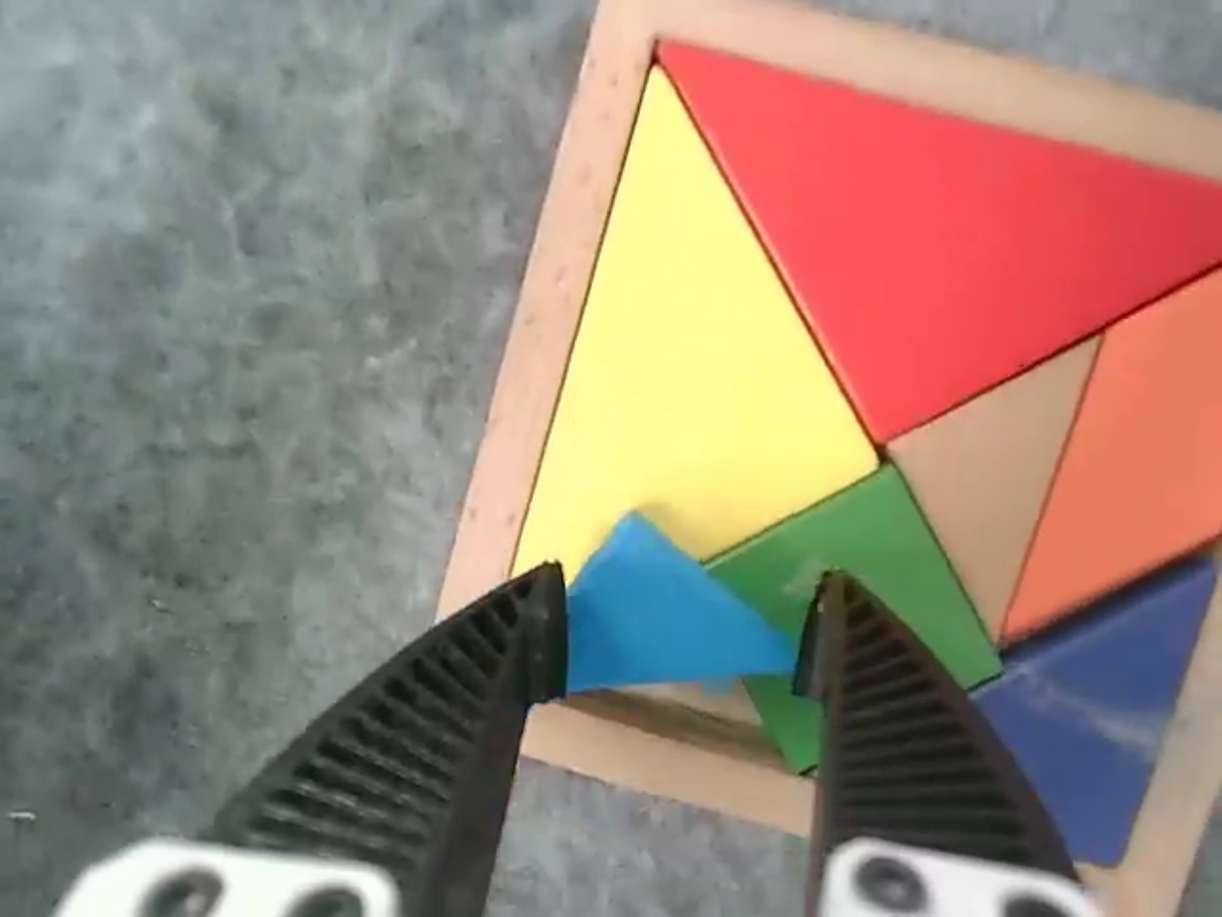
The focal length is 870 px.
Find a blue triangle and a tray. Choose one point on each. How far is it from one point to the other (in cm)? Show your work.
Blue triangle: at (652, 614), depth ≈ 13.1 cm
Tray: at (543, 346), depth ≈ 13.5 cm
Difference in the image plane ≈ 4.4 cm
Depth difference = 13.5 - 13.1 = 0.4 cm
Distance = √(difference in the image plane² + depth difference²) = √(4.4² + 0.4²) = 4.4 cm
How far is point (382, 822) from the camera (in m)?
0.081
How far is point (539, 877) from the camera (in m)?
0.149
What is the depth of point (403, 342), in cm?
14.5
